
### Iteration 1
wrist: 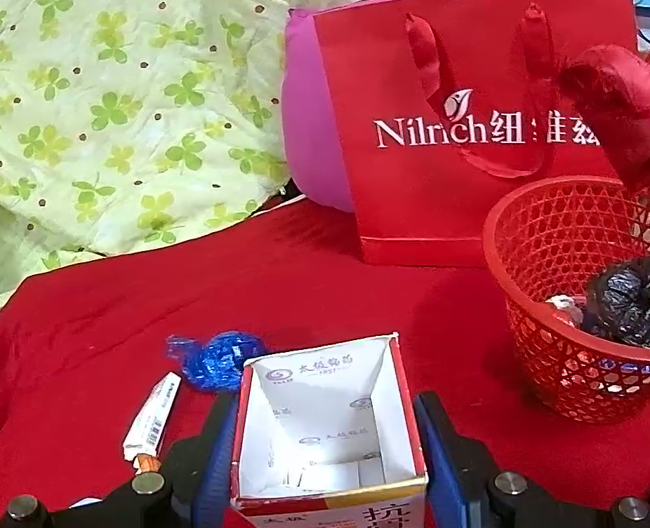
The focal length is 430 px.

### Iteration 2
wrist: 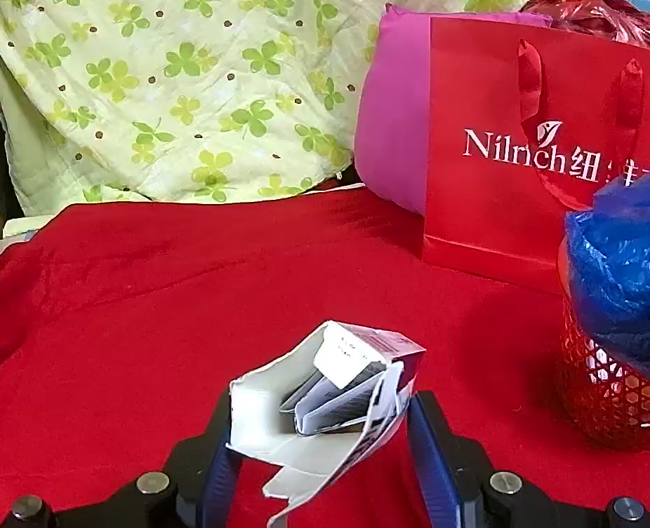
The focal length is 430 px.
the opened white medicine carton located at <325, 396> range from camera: 4.1in.
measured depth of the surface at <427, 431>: 3.9in.
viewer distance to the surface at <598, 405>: 12.0in.
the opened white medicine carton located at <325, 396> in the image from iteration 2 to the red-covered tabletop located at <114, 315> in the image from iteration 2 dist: 22.7in.
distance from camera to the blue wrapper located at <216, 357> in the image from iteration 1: 16.9in.
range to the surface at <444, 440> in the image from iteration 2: 3.7in.
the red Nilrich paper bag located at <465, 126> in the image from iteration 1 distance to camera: 17.3in.
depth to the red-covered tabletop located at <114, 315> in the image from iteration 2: 23.1in.
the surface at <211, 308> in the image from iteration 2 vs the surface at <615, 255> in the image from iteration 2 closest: The surface at <615, 255> in the image from iteration 2.
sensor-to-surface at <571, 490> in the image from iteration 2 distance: 11.4in.
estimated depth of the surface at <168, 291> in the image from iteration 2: 24.6in.
